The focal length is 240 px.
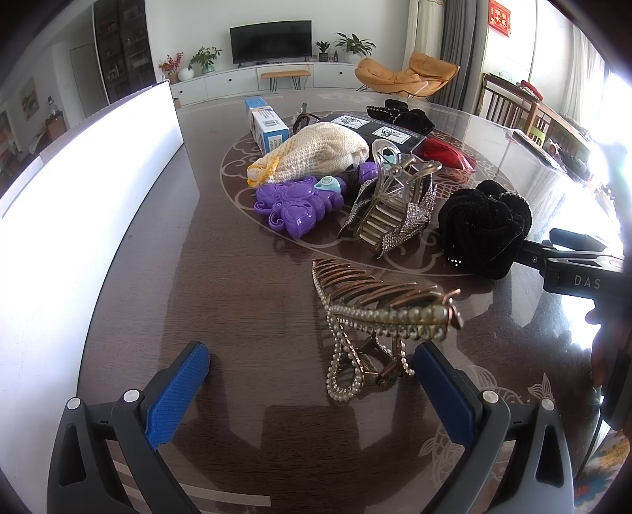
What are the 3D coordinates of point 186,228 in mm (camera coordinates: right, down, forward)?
(-96, -36, 170)

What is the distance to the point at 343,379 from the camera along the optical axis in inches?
4.23

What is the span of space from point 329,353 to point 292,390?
2.6 centimetres

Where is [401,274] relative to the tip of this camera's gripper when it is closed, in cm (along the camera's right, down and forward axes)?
(5.7, -3.5, 1.3)

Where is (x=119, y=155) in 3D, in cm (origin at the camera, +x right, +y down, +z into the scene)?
(-16.6, -10.4, 14.5)

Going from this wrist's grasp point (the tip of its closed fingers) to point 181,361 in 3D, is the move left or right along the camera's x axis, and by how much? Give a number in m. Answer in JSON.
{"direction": "left", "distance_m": 0.053}

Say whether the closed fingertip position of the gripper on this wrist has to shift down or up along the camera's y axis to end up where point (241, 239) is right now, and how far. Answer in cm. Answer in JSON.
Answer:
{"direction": "up", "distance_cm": 5.9}

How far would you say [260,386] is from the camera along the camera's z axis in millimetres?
106

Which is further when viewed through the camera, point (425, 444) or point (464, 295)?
point (464, 295)

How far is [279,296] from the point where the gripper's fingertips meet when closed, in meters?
0.028

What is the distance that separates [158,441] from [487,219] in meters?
0.198

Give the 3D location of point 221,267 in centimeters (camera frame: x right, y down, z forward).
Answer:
(-5.6, -0.4, 14.8)

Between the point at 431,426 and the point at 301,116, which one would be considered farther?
the point at 301,116

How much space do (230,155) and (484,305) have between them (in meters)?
0.278

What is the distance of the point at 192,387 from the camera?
0.088 m

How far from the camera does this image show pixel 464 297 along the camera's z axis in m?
0.133

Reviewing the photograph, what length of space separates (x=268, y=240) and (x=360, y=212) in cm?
6.3

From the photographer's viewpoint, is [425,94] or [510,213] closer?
[510,213]

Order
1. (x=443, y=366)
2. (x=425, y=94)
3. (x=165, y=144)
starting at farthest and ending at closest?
(x=425, y=94) > (x=165, y=144) > (x=443, y=366)

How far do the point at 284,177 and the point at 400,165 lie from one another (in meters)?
0.084

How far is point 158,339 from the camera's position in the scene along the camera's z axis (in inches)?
4.64

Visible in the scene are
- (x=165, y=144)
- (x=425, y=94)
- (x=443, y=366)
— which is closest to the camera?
(x=443, y=366)

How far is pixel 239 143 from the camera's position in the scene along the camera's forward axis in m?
0.257

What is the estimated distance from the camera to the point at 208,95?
2048mm

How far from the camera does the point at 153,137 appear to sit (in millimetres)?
197

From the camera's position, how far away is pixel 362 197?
0.481ft

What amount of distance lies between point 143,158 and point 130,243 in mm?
98
